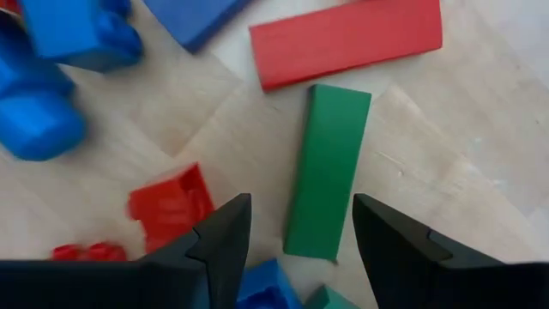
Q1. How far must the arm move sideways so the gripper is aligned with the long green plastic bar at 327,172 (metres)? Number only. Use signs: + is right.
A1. 0.011

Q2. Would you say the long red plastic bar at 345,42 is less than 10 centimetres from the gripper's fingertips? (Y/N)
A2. Y

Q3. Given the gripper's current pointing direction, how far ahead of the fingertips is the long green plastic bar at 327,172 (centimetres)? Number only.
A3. 1.4

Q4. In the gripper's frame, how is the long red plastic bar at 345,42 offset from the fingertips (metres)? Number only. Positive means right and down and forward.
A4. [0.016, -0.059, 0.021]

